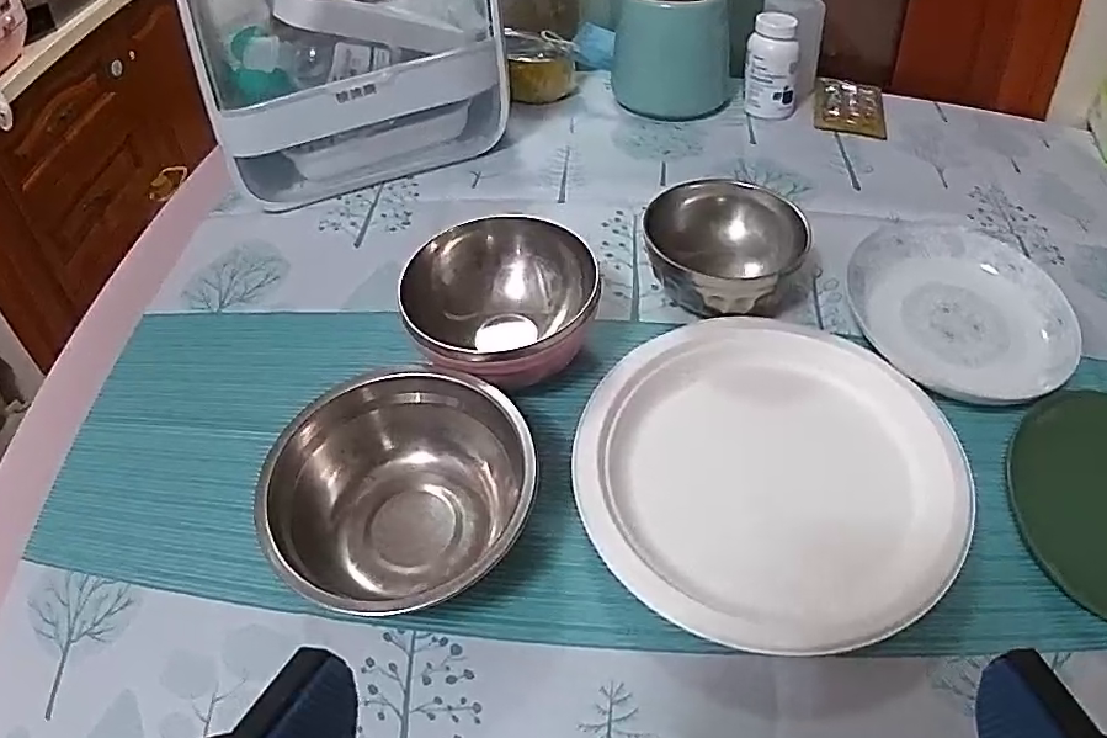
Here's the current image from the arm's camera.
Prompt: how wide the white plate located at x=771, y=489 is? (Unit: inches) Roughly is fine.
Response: I'd estimate 9 in.

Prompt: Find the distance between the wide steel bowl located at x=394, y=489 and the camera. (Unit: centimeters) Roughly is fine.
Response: It's about 42 cm away.

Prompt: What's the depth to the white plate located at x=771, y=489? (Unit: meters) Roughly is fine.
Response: Approximately 0.43 m.

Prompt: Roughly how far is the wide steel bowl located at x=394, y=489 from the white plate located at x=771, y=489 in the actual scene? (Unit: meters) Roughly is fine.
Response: 0.22 m

